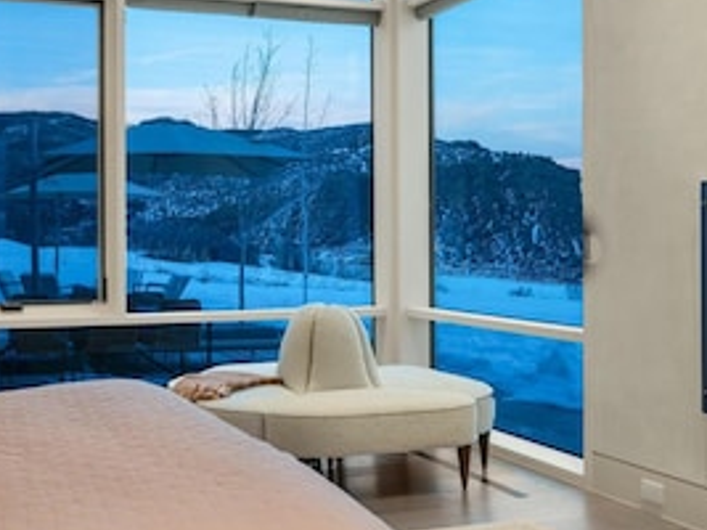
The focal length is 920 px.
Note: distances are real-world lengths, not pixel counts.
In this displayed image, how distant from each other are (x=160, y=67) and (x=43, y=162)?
2.91 feet

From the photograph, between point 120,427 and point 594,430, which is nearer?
point 120,427

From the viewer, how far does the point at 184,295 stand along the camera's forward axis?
5.33 metres

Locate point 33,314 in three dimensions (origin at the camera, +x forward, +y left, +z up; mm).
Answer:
(4853, 1757, -271)

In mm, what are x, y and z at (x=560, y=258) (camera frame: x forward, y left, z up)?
(4838, -1016, 39)

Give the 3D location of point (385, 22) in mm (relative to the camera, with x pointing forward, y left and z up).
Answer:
(5709, -181, 1500)

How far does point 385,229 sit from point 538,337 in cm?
128

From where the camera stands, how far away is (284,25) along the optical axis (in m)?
5.56

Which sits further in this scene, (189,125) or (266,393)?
(189,125)

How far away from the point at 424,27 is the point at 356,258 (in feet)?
4.82

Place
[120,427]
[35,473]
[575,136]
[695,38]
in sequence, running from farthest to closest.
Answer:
[575,136] > [695,38] > [120,427] > [35,473]

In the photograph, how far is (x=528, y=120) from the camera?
505 centimetres

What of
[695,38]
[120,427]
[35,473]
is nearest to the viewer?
[35,473]

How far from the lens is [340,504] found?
183cm

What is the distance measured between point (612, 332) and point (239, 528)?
112 inches

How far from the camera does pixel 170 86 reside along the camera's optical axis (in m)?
5.26

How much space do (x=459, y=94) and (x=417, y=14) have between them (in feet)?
1.89

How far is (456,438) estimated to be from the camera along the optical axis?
409 cm

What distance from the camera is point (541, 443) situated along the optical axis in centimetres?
495

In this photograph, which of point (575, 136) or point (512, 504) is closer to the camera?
point (512, 504)

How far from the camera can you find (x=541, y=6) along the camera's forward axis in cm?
491

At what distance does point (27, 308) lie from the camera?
489 cm

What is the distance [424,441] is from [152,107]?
251 cm
